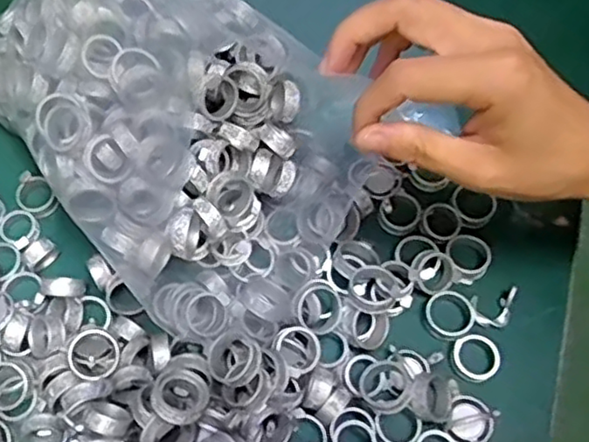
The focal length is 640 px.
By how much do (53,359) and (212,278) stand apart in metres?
0.096

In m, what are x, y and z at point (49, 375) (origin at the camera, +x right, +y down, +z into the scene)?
(-0.134, 0.084, 0.338)

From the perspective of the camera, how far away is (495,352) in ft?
1.204

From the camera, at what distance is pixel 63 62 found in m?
0.331

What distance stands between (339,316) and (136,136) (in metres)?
0.150

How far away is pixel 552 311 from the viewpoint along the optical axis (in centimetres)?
38.4

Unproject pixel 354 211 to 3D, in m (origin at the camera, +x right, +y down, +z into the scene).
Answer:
(0.034, -0.006, 0.390)

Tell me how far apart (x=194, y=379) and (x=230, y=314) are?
0.043 meters

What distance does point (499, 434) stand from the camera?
1.147ft

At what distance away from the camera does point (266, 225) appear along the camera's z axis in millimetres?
390

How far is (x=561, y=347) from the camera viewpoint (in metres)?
0.377

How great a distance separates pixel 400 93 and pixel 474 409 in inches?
7.28

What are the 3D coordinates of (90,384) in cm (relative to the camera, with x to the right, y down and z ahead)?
(-10.8, 8.5, 32.8)

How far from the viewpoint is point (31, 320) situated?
0.354 meters

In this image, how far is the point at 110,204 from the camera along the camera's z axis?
338 mm

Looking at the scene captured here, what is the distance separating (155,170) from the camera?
337 mm

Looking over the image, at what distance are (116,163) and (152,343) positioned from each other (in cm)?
10.1
